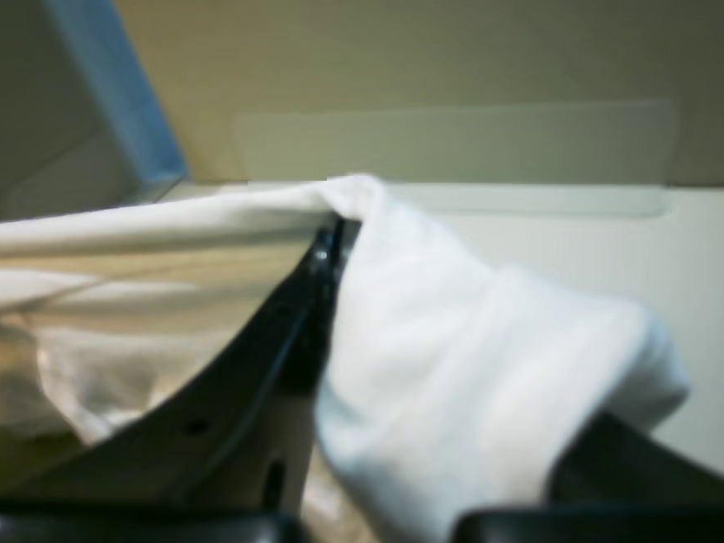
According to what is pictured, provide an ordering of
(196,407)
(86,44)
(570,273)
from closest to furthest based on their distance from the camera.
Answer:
(196,407)
(570,273)
(86,44)

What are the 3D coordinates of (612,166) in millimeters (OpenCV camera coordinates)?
(301, -127, 515)

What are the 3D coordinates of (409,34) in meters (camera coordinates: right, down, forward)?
(0.052, -0.251, 0.473)

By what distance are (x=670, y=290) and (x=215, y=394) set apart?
1.507ft

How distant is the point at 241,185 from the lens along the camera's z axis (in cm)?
66.9

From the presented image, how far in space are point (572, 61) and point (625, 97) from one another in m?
0.07

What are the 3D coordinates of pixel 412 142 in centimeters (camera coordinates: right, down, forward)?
(6.4, -16.1, 55.9)

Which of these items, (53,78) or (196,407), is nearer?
(196,407)

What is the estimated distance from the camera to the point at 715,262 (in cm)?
41.8

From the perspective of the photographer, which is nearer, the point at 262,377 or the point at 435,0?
the point at 262,377

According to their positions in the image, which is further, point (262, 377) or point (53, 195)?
point (53, 195)

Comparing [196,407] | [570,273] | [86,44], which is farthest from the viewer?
[86,44]

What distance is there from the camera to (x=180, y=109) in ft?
1.99

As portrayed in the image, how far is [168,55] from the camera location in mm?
561

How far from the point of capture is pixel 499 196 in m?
0.56

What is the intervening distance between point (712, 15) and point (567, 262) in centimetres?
26.6

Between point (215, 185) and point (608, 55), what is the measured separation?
1.745 ft

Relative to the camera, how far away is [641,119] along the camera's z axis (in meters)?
0.47

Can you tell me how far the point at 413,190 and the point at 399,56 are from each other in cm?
16.8

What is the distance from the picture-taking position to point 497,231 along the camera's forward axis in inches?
20.06

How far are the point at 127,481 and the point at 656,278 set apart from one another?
1.585 feet

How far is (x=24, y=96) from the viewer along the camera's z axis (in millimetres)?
551

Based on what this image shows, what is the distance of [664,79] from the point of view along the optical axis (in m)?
0.44
